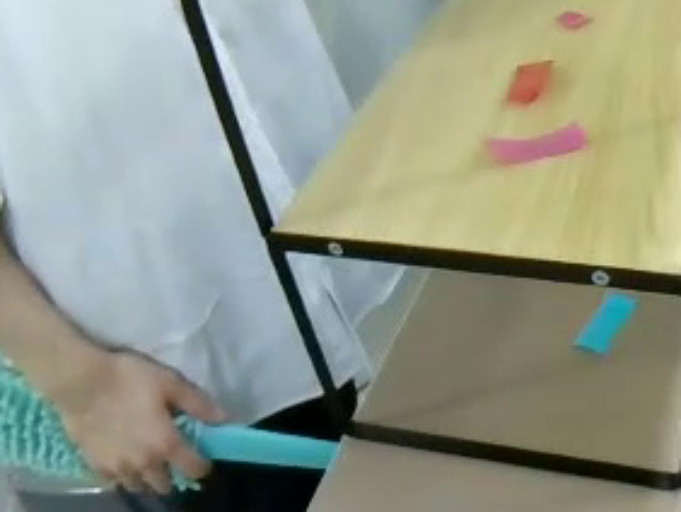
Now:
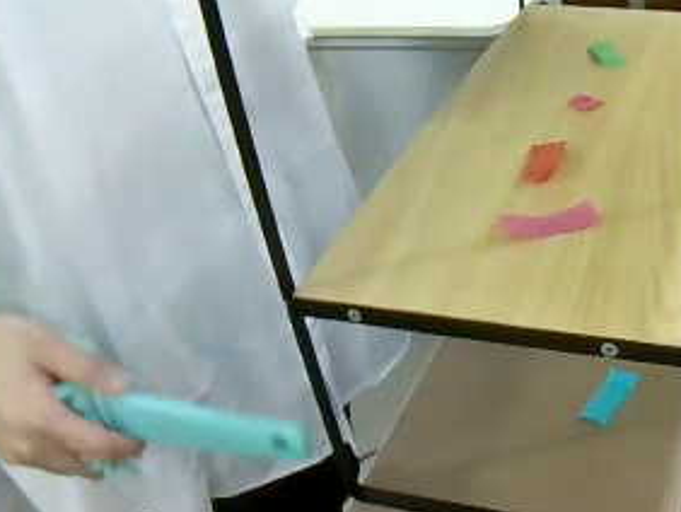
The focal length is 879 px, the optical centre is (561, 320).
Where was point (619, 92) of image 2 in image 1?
[608, 8]
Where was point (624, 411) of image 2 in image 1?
[620, 338]
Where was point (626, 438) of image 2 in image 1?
[623, 365]
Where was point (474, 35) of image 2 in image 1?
out of view
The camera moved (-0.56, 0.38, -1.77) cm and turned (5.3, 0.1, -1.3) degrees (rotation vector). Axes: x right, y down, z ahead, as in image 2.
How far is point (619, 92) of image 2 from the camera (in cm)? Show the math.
Match in image 1: (608, 8)
Lens distortion: too large to triangulate
Depth ≈ 57.3 cm
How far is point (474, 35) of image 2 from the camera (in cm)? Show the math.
Match in image 1: out of view, so can't triangulate
Depth ≈ 112.1 cm
